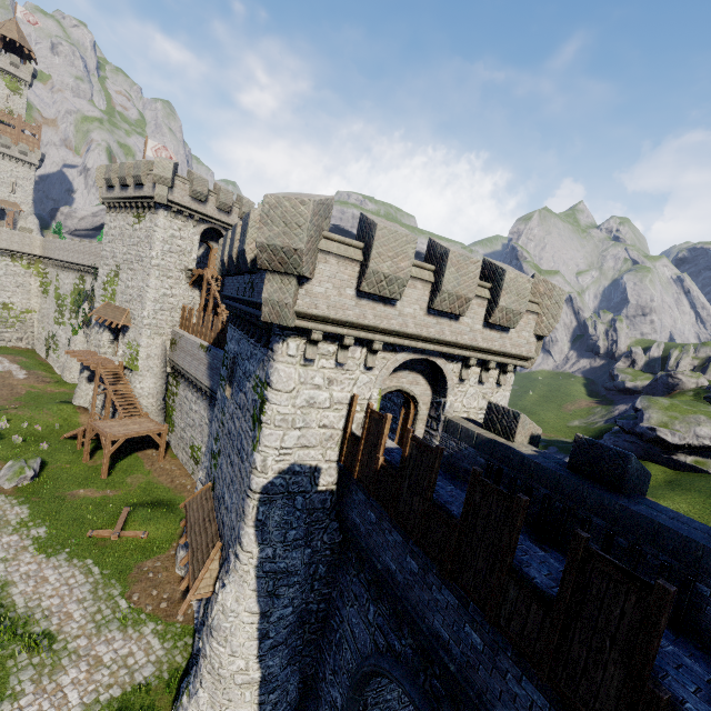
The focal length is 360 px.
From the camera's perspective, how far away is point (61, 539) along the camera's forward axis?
18.8 metres

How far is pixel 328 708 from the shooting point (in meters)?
11.2

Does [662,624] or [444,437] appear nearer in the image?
[662,624]

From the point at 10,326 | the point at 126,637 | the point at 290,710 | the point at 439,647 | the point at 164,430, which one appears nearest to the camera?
the point at 439,647

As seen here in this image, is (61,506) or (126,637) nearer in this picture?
(126,637)

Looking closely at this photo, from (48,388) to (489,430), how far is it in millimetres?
46901

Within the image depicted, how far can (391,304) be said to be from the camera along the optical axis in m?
10.6

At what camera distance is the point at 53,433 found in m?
29.6

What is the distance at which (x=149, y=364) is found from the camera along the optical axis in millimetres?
30125

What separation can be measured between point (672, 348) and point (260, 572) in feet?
312

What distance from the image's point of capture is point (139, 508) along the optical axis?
875 inches

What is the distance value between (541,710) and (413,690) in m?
3.81

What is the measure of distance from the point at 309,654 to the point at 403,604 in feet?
21.3

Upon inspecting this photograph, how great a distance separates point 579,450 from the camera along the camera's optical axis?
9242 mm

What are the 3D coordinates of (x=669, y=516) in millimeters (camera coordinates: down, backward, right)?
(3422, -7578, 6690)

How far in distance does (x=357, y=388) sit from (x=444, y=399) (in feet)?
12.1

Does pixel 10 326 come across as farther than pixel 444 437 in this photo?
Yes

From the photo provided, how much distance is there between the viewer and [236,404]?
1379 cm

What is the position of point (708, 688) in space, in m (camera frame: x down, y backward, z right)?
(3.92, -4.19, 4.16)

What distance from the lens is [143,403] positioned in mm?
30016

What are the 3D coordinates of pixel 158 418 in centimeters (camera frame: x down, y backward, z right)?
(550, -3112, -1726)

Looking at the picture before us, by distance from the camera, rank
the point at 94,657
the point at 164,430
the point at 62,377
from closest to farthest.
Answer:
the point at 94,657
the point at 164,430
the point at 62,377

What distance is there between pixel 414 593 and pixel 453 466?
5.00 meters
